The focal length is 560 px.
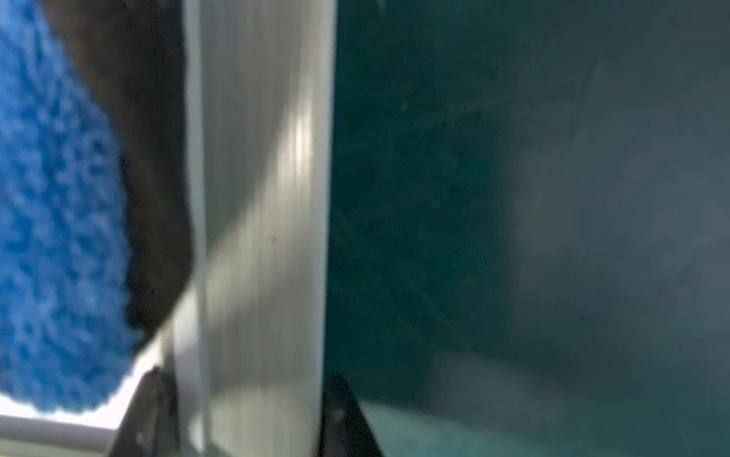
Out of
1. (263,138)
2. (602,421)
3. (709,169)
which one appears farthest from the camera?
(602,421)

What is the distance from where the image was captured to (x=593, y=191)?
10.1 centimetres

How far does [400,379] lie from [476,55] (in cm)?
5.6

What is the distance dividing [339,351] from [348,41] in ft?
0.175

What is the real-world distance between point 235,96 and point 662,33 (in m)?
0.061

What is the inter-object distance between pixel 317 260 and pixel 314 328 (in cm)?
1.0

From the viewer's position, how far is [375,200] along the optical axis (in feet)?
0.327

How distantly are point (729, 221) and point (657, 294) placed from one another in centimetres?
1.5

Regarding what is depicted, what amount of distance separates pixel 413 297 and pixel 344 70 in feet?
0.130

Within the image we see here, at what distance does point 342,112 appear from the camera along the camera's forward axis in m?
0.093

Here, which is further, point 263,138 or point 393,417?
point 393,417

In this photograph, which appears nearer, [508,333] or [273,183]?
[273,183]

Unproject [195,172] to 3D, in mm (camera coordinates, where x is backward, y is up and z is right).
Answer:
(-77, 7, -24)

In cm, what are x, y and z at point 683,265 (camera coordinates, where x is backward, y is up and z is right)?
(-10.7, -0.4, 4.7)

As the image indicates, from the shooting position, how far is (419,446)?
12.1cm

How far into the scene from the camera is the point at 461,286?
10.7 centimetres

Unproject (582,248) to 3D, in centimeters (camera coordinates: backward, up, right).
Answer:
(-10.5, -0.2, 3.3)

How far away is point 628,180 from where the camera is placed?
10.0 cm

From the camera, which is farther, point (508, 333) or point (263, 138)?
point (508, 333)

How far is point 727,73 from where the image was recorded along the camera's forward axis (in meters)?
0.093

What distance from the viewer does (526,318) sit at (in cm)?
11.0

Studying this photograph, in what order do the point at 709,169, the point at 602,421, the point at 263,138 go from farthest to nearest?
the point at 602,421 → the point at 709,169 → the point at 263,138

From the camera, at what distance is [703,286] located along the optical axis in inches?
4.28
